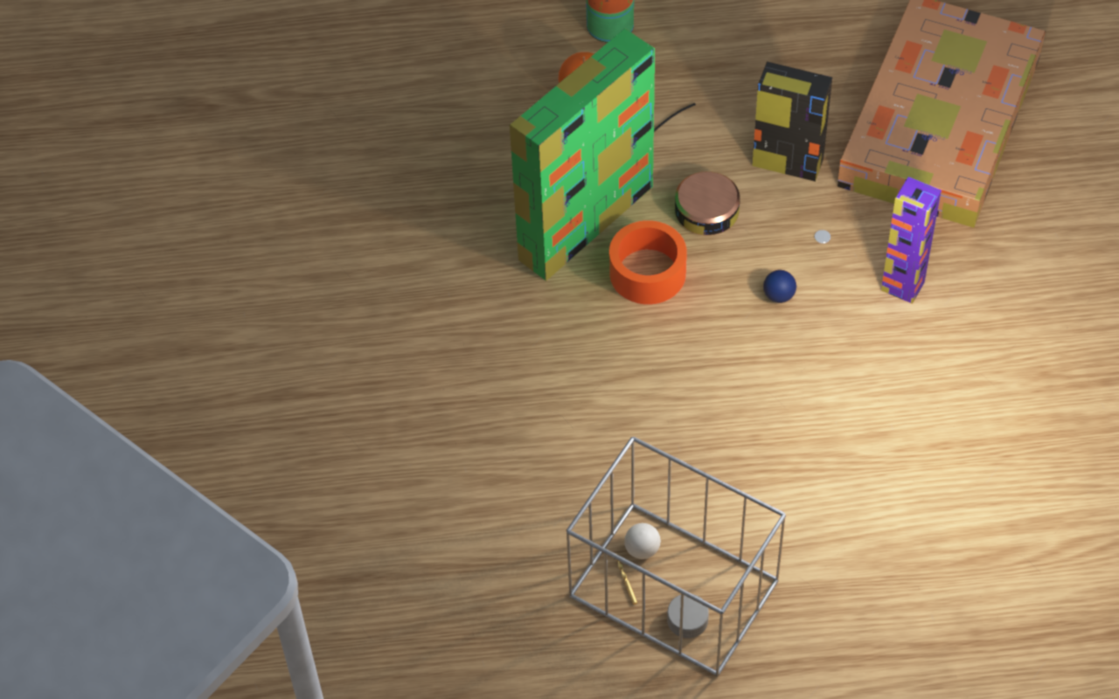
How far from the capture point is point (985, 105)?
310.7 centimetres

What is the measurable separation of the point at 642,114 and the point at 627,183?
116 millimetres

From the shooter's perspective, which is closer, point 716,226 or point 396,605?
point 396,605

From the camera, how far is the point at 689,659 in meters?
2.727

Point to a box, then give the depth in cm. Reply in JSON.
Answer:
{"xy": [583, 153], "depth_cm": 290.6}

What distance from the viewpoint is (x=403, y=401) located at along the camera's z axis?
2942 millimetres

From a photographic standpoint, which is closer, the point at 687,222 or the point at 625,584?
the point at 625,584

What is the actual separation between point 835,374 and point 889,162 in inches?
12.07

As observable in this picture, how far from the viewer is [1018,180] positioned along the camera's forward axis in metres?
3.111

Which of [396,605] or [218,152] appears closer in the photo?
[396,605]

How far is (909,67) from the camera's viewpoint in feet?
10.321

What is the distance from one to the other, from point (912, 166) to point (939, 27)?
0.802 feet

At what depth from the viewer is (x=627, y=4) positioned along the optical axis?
3.205 metres

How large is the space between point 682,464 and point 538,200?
0.412 m

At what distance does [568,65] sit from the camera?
3161 millimetres

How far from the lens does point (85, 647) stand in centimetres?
224.9

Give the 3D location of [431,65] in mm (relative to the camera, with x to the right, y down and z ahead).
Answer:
(-177, -392, 3246)

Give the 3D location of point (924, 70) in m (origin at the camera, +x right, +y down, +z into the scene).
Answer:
(0.489, -0.374, 3.143)
